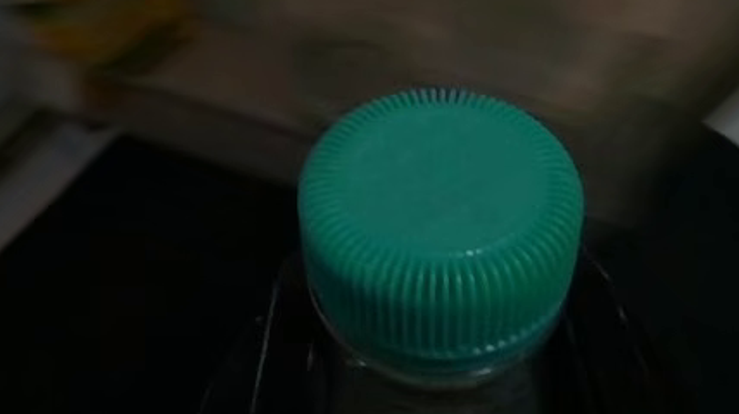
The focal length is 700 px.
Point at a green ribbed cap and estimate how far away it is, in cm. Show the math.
Position in the image: (441, 200)
Endpoints: (441, 90), (441, 375)
Apparent size = 375 - 90 = 285 px
Real size ≈ 3.0 cm
Distance = focal length * real size / apparent size = 700 * 3.0 / 285 = 7.4 cm
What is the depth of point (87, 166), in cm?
56.5
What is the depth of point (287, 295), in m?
0.081
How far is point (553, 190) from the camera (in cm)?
7.2
